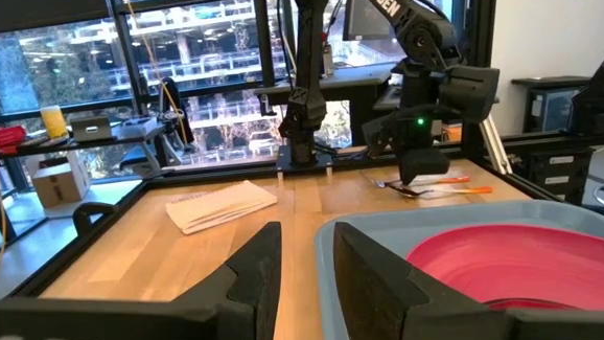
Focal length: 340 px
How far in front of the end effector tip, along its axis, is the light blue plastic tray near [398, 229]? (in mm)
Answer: ~346 mm.
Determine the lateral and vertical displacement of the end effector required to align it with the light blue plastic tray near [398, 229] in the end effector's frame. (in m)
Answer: Right: 0.17 m; down: 0.19 m.
